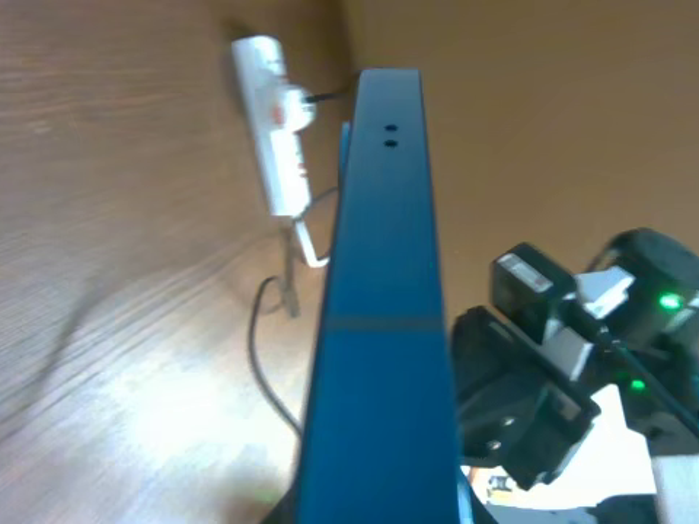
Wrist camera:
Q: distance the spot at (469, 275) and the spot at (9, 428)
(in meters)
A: 0.808 m
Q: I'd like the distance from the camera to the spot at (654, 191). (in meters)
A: 0.786 m
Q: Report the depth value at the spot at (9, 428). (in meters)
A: 0.302 m
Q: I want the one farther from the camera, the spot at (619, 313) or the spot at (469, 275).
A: the spot at (469, 275)
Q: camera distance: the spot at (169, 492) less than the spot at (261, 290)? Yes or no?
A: yes
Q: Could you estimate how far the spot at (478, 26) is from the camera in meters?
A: 0.792 m
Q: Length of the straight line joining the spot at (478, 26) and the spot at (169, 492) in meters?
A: 0.801 m
